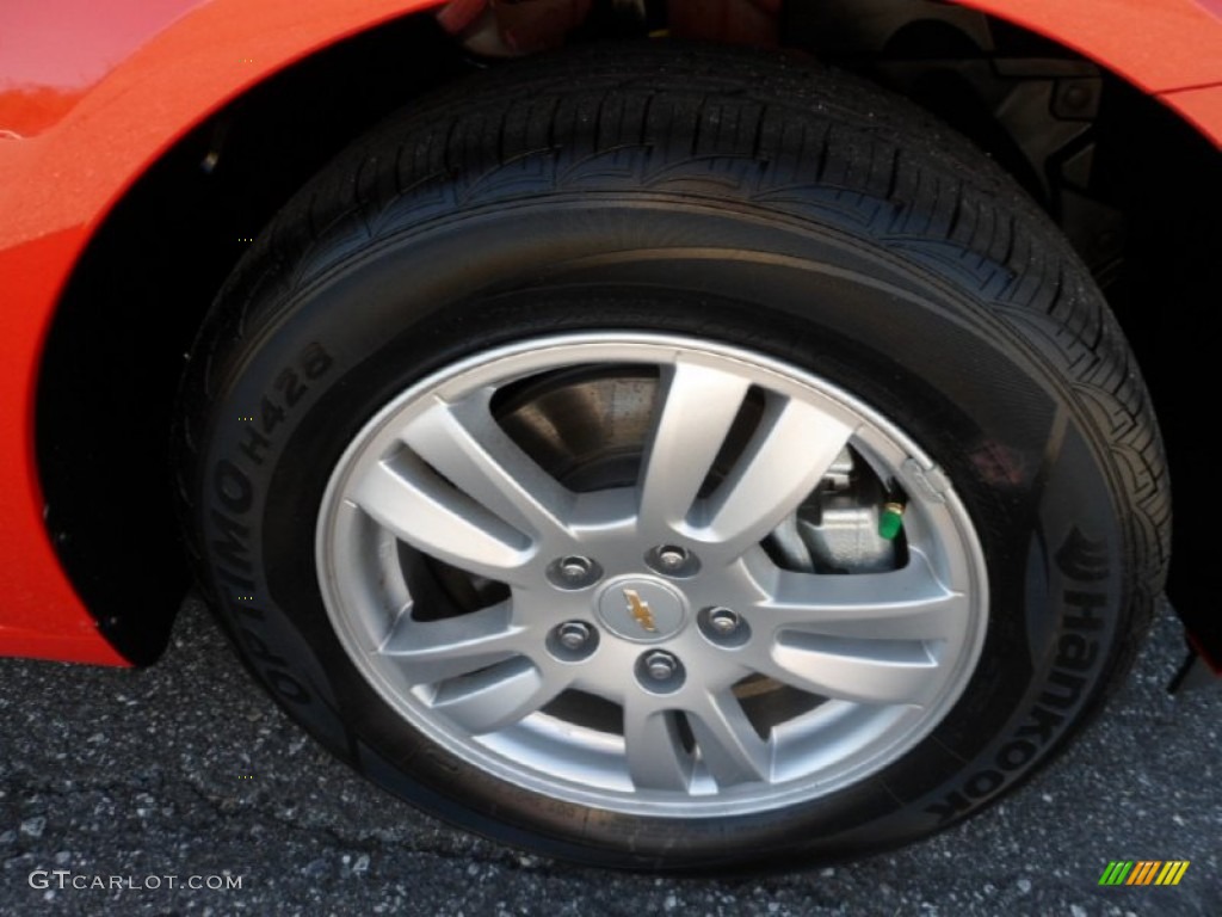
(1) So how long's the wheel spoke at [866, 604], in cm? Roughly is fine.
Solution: 13 centimeters.
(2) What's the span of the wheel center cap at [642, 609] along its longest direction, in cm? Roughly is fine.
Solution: 6 centimeters.
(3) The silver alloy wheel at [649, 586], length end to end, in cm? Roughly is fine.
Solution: 43 centimeters.
